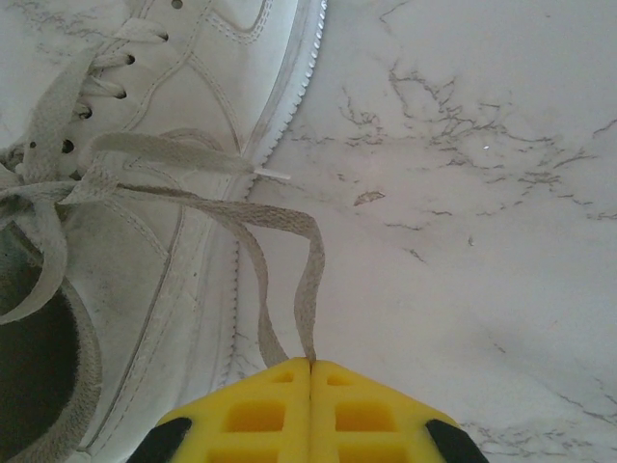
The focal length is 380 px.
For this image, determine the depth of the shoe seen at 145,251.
About 12.8 cm.

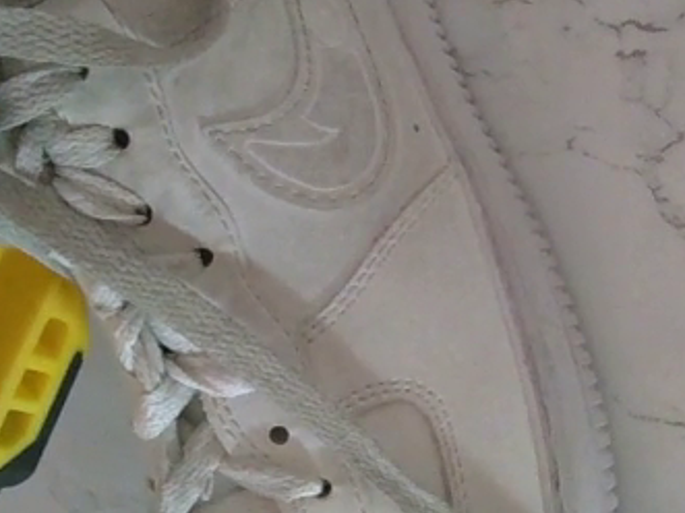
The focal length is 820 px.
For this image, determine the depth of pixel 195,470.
About 16.0 cm.

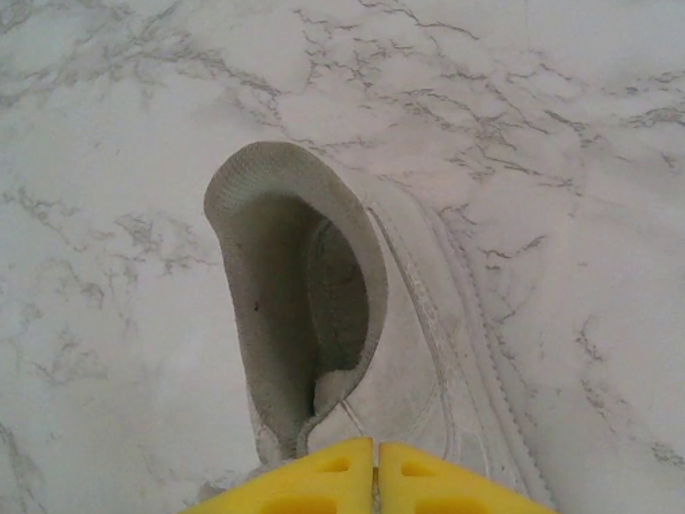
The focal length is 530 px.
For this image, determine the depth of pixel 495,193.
About 25.0 cm.

